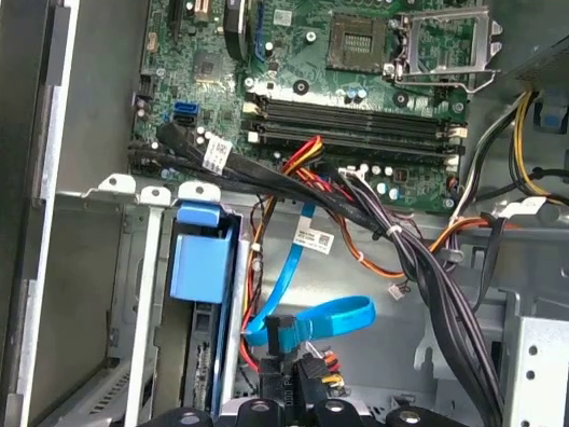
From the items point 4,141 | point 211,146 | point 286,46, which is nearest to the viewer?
point 4,141

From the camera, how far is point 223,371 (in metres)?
0.185

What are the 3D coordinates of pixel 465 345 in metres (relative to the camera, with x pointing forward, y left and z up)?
(0.213, -0.088, -0.065)

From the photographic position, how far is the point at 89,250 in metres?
0.266

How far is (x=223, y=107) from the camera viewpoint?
31.6 centimetres

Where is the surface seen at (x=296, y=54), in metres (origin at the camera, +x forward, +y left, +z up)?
(0.320, -0.009, 0.119)

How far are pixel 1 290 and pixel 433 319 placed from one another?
0.198m

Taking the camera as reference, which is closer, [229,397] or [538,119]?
[229,397]

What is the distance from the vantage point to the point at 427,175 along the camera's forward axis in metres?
0.323

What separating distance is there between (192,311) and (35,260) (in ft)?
0.214

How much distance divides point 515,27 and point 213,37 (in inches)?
8.11

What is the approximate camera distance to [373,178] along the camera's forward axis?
31.7 cm

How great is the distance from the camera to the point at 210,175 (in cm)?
25.5

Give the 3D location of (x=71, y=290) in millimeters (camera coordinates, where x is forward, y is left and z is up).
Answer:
(243, 124, -45)

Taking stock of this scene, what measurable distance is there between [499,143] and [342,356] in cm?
20.2

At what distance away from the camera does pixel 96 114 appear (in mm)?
236

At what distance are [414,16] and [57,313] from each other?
311mm

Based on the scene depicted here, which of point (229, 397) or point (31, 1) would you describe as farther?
point (229, 397)

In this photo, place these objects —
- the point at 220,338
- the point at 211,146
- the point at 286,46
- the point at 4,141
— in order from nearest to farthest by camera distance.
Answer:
the point at 4,141, the point at 220,338, the point at 211,146, the point at 286,46

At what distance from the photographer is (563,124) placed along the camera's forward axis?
33.9 centimetres

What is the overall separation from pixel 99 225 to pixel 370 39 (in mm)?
236

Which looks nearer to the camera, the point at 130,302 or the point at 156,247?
the point at 156,247

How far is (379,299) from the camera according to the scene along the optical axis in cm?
33.5
